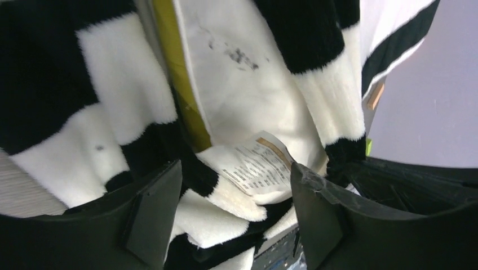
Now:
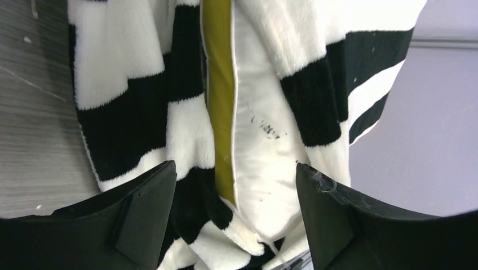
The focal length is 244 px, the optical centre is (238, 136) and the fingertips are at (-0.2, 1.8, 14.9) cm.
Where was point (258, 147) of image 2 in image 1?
[229, 85]
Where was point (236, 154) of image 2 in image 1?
[203, 100]
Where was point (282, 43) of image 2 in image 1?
out of view
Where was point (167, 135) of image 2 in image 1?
[94, 82]
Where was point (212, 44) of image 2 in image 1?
out of view
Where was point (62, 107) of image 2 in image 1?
out of view
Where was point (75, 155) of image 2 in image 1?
out of view
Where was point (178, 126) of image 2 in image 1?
[102, 65]
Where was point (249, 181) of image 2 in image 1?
[230, 134]
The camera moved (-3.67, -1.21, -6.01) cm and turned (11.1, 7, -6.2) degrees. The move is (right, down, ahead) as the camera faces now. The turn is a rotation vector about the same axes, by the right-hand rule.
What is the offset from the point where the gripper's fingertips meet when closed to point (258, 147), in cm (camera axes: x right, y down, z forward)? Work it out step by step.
Same point in image 1: (229, 85)
Lens distortion: small
Corrected for the turn = (229, 85) rotated by (-11.1, -7, 6.2) degrees = (202, 130)
Shift in x = 202 - 258 = -56 px
Pixels from centre = 202 - 238 = -36 px
Depth = (focal length * move right - pixels from centre * move ahead) / shift = (244 * (-3.67) - (-36) * (-6.01)) / (-56) = (-895.48 - 216.36) / (-56) = -1111.84 / (-56) = 19.9 cm
Right of the camera = (x - centre x) * depth / focal length = (258 - 238) * 19.9 / 244 = 1.6 cm
Down from the camera = (y - centre y) * depth / focal length = (147 - 136) * 19.9 / 244 = 0.9 cm
Offset = (right, down, depth) - fingertips = (1.6, 0.9, 19.9) - (-0.2, 1.8, 14.9) = (1.8, -0.9, 5.0) cm
Would closing now pinch that exact spot? no
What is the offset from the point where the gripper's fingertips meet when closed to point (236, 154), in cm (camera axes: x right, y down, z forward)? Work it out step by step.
Same point in image 1: (203, 100)
Lens distortion: small
Corrected for the turn = (203, 100) rotated by (-11.1, -7, 6.2) degrees = (174, 142)
Shift in x = 174 - 236 = -62 px
Pixels from centre = 174 - 238 = -64 px
Depth = (focal length * move right - pixels from centre * move ahead) / shift = (244 * (-3.67) - (-64) * (-6.01)) / (-62) = (-895.48 - 384.64) / (-62) = -1280.12 / (-62) = 20.6 cm
Right of the camera = (x - centre x) * depth / focal length = (236 - 238) * 20.6 / 244 = -0.2 cm
Down from the camera = (y - centre y) * depth / focal length = (154 - 136) * 20.6 / 244 = 1.5 cm
Offset = (right, down, depth) - fingertips = (-0.2, 1.5, 20.6) - (-0.2, 1.8, 14.9) = (0.0, -0.3, 5.7) cm
Would closing now pinch that exact spot? no
